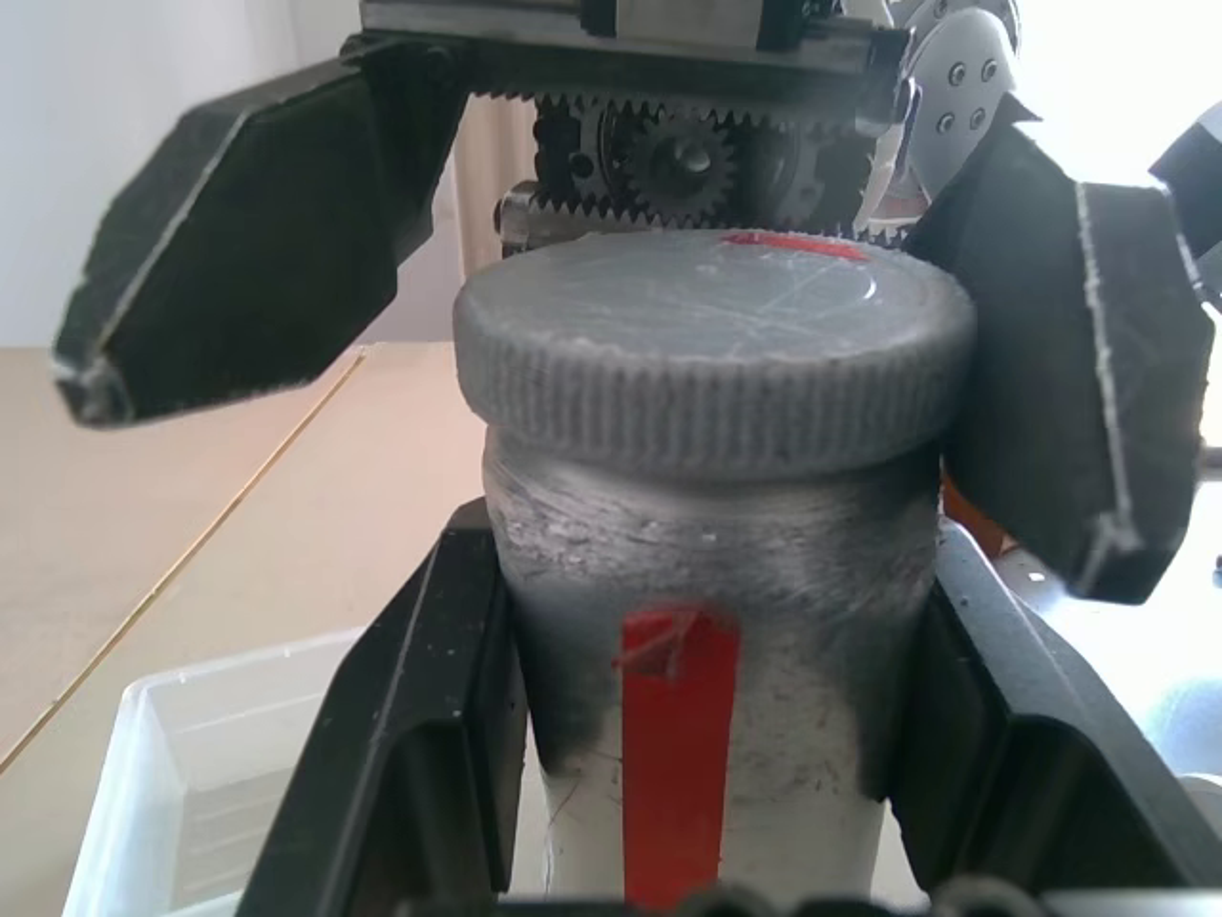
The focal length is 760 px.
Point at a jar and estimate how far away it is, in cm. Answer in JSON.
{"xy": [707, 652], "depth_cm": 6.1}
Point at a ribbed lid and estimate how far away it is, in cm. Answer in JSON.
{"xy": [711, 373], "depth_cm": 5.2}
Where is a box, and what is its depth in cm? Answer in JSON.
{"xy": [212, 767], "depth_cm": 25.4}
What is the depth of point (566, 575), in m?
0.06
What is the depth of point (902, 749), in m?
0.08
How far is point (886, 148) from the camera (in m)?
0.10
